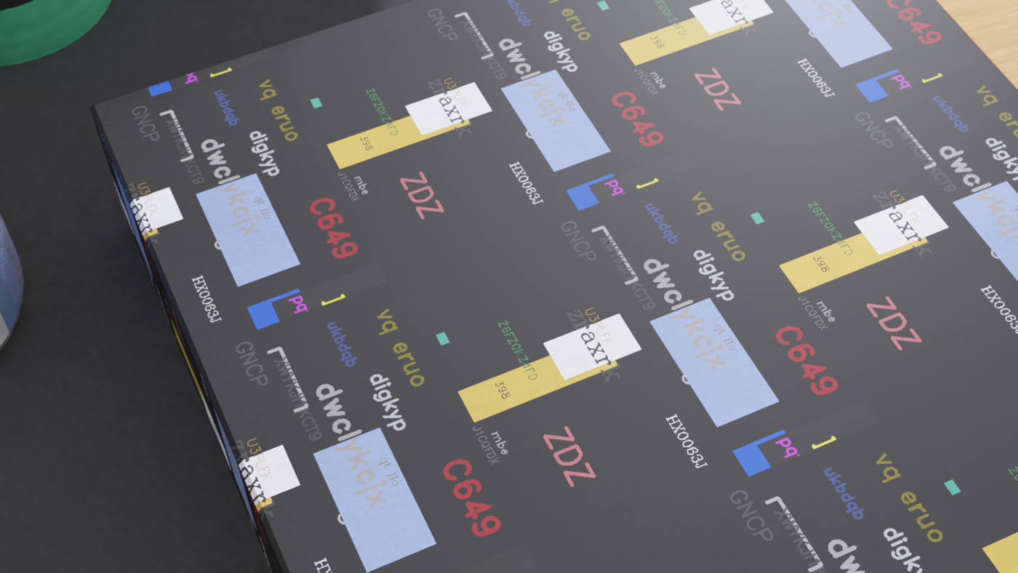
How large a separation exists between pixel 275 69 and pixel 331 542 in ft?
0.32

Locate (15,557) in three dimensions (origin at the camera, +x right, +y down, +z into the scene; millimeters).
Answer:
(-82, 45, 272)

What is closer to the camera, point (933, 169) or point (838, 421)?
point (838, 421)

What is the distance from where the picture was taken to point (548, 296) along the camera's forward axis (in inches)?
10.26

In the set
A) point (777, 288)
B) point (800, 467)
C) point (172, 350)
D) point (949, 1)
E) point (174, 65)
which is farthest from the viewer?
point (949, 1)

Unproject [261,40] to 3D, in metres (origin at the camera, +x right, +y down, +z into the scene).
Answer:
(-0.053, -0.052, 0.345)

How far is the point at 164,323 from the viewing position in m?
0.30

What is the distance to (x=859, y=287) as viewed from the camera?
0.854 feet

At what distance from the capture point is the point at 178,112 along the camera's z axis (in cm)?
28.7

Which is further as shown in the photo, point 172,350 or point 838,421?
point 172,350

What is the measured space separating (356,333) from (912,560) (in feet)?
0.30

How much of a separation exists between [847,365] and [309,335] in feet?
0.28

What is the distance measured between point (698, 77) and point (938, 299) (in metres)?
0.06

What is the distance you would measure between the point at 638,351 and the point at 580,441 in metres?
0.02

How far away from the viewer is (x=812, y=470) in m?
0.24

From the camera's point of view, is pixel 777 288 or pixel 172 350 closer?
pixel 777 288

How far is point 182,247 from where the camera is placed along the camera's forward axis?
26.8 cm

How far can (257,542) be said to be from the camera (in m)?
0.27

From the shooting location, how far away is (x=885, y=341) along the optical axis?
25.4 cm

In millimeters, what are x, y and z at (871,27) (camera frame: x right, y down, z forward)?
(66, -47, 296)

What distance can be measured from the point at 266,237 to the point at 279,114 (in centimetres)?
2.8

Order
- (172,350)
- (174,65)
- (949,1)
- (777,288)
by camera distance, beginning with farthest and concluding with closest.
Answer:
(949,1) > (174,65) > (172,350) > (777,288)

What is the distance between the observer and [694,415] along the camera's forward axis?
0.25 m
